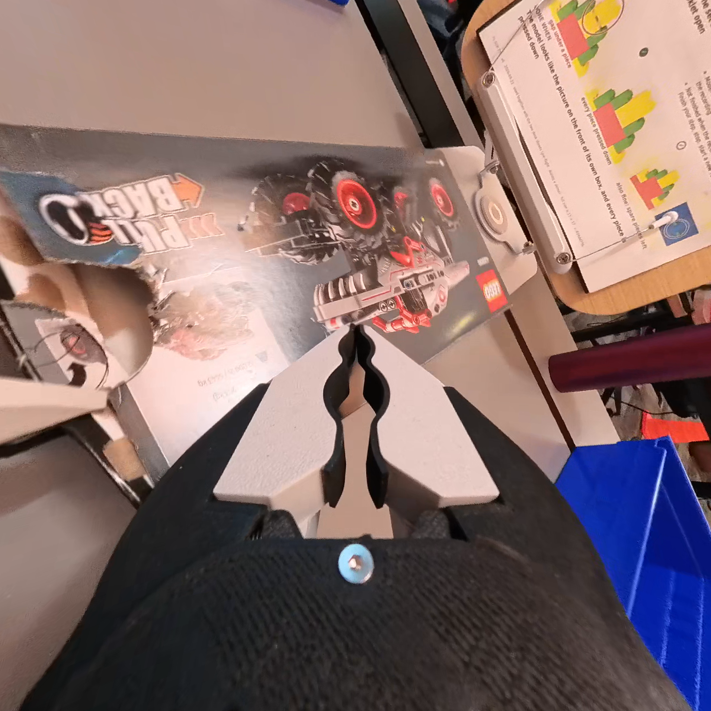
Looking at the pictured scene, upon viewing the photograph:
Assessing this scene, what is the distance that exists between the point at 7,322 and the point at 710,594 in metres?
0.679

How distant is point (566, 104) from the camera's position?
28.6 centimetres

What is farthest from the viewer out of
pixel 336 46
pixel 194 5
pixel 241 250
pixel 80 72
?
pixel 336 46

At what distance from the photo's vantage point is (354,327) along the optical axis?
132 millimetres

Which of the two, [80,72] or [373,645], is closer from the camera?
[373,645]

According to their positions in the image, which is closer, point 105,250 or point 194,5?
point 105,250

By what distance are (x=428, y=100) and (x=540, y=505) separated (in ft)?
1.818

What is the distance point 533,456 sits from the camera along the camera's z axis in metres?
0.376

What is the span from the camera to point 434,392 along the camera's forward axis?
3.61 inches

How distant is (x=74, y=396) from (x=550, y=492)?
0.129 m

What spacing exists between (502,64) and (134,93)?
0.328 metres

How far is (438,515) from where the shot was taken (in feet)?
0.195

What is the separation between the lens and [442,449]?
0.074m

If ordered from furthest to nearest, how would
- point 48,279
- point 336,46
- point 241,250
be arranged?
point 336,46
point 241,250
point 48,279

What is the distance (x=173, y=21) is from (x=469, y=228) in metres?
0.286

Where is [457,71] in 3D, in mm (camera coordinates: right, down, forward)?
(680, -1867, 1982)

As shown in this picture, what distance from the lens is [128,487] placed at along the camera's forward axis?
9.5cm

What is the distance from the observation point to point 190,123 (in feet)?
0.742

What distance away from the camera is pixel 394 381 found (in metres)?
0.096

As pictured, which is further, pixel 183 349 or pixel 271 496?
pixel 183 349

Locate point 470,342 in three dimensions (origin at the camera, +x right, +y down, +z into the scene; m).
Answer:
(0.138, -0.015, 0.358)

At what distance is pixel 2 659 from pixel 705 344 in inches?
23.02

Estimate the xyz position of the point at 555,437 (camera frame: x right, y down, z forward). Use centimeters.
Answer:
(27.9, 11.6, 41.6)
